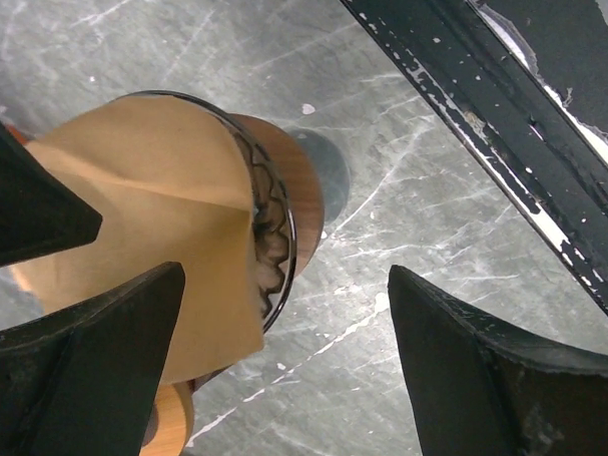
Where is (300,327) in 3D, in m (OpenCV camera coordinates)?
(-0.003, 0.094, 0.371)

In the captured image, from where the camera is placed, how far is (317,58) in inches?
12.37

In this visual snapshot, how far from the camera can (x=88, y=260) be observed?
0.507 feet

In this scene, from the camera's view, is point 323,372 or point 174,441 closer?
point 174,441

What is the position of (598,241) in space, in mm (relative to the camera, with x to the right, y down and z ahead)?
(218, 10, 290)

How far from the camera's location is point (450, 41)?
0.286 metres

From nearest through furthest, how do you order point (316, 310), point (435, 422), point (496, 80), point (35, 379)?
point (35, 379)
point (435, 422)
point (496, 80)
point (316, 310)

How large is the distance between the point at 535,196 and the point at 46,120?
0.459 metres

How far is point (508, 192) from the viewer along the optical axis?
0.301 meters

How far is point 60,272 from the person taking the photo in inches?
6.12

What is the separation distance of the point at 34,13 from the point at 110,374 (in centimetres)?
42.8

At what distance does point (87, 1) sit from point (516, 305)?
462 millimetres

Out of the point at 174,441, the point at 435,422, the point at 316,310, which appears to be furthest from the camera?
the point at 316,310

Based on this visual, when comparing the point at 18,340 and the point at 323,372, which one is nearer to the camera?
the point at 18,340

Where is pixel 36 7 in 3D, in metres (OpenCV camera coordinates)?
(-0.258, -0.213, 0.372)

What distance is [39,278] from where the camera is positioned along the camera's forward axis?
0.505 ft

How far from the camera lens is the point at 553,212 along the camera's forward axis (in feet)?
0.964

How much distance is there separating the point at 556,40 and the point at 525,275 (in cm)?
17.1

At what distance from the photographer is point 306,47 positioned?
31.5 centimetres

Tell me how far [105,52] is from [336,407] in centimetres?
40.3

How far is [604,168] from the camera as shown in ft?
0.910

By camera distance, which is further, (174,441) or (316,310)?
(316,310)

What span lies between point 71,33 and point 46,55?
0.038m
